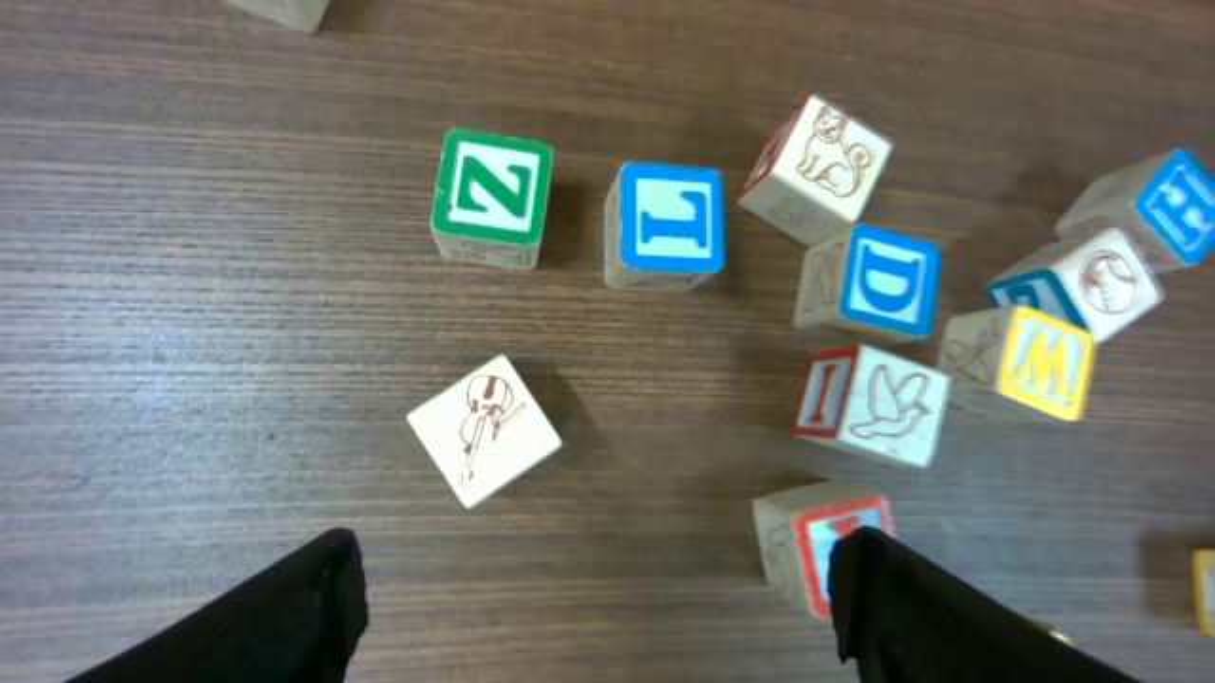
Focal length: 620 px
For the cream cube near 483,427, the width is 1.2 inches.
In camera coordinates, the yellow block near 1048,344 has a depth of 7.4 inches.
